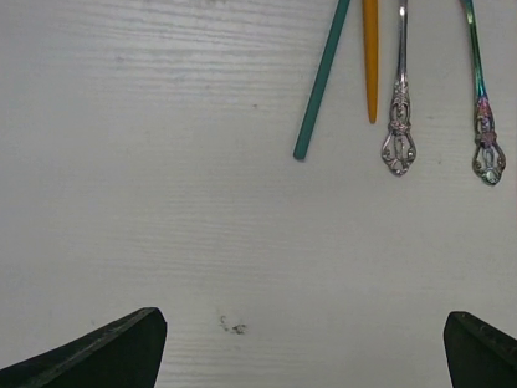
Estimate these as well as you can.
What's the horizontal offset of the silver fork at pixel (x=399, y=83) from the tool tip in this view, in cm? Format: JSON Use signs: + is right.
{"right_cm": 4.9}
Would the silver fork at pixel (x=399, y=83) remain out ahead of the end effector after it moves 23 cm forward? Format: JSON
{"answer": false}
